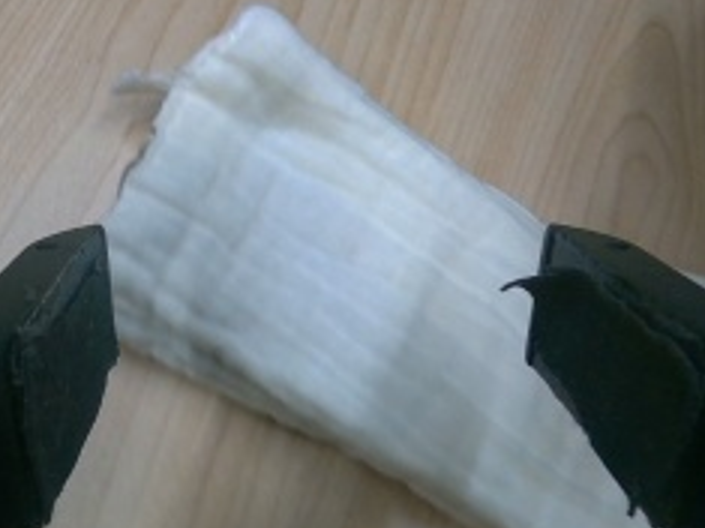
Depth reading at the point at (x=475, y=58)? roughly 188 millimetres
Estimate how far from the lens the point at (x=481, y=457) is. roughly 139 millimetres
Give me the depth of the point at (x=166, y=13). roughly 178 millimetres
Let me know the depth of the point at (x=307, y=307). roughly 141 millimetres
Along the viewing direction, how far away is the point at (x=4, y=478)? roughly 66 millimetres
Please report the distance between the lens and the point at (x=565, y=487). roughly 140 millimetres
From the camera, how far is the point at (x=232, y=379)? roughly 136 millimetres
